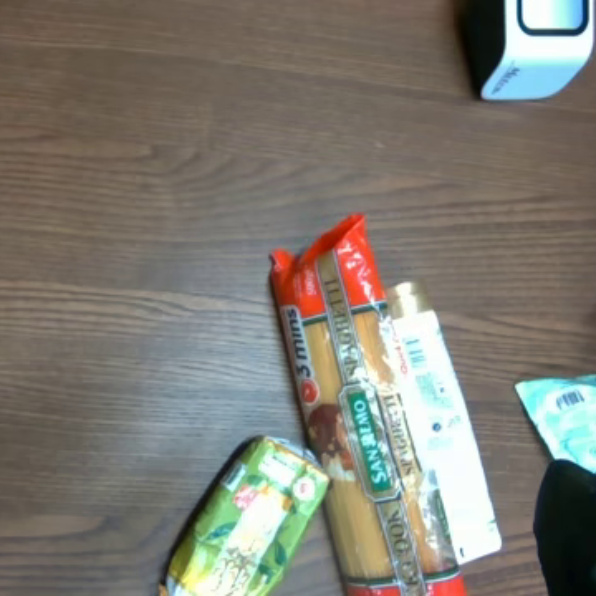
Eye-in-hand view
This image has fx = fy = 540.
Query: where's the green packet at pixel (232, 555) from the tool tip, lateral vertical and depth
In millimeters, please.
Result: left: 6 millimeters, down: 232 millimeters, forward: 170 millimeters
